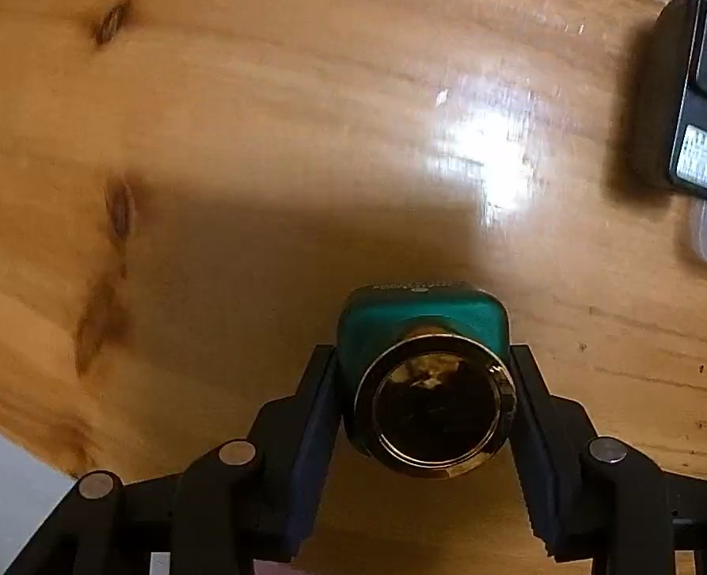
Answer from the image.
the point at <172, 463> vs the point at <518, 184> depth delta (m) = 0.025
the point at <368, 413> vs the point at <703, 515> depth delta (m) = 0.034
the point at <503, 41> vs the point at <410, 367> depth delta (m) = 0.025
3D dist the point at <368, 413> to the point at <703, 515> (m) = 0.066
